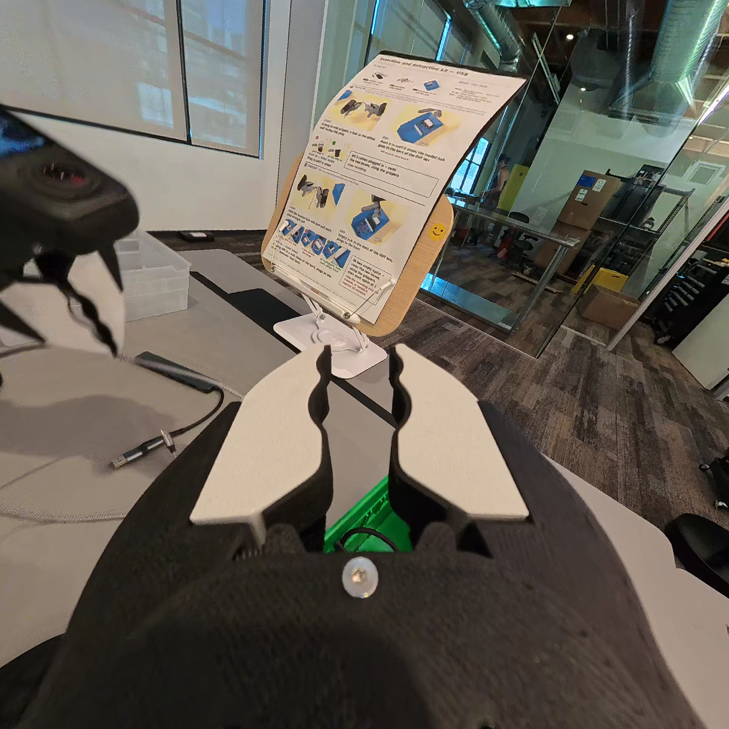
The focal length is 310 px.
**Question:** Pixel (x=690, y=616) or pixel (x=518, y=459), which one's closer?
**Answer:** Pixel (x=518, y=459), by the look of it.

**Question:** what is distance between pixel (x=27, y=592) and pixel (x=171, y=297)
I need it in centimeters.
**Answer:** 48.3 centimeters

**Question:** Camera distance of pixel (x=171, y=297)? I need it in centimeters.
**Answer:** 60.1 centimeters or so.

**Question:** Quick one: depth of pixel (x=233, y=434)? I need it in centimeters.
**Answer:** It's about 8.2 centimeters away.

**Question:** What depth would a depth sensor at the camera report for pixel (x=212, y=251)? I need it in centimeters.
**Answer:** Looks like 91.8 centimeters.

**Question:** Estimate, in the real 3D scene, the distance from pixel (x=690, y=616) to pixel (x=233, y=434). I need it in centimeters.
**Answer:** My estimate is 65.0 centimeters.

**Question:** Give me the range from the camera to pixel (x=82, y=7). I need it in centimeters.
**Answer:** That's 188.6 centimeters.

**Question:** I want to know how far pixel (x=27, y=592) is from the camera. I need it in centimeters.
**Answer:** 25.6 centimeters or so.

